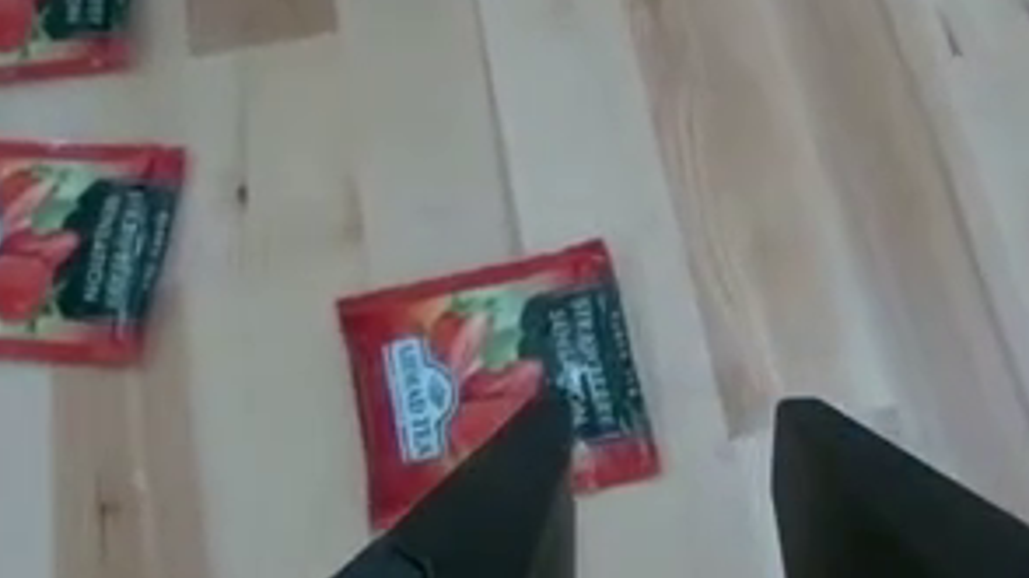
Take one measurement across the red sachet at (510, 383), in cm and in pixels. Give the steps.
Actual size ~ 7.3 cm
Opposite edges: (360, 418), (633, 356)
Size in pixels = sqrt((633 - 360)**2 + (418 - 356)**2) = 280 px
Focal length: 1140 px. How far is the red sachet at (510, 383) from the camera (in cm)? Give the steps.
Distance from the camera = focal length * actual size / size in pixels = 1140 * 7.3 / 280 = 29.7 cm
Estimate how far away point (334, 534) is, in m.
0.29
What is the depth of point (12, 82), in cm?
34.4
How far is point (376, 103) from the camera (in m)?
0.34
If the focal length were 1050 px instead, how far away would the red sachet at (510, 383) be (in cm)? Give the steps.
Distance from the camera = focal length * actual size / size in pixels = 1050 * 7.3 / 280 = 27.4 cm
